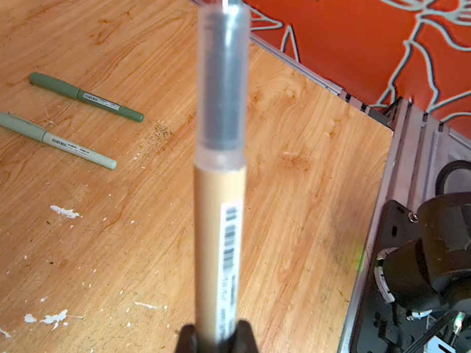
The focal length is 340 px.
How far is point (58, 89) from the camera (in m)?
0.404
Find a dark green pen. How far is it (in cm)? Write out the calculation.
Position in the image: (40, 79)
Edge pixels: (29, 75), (144, 117)
Apparent size = √((144 - 29)² + (117 - 75)²) = 122 px
Actual size ≈ 14.0 cm
Depth = focal length × actual size / apparent size = 340 × 14.0 / 122 = 39.0 cm
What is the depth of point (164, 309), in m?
0.316
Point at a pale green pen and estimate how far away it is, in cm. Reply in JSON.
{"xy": [6, 120], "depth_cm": 36.4}
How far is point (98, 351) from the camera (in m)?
0.287
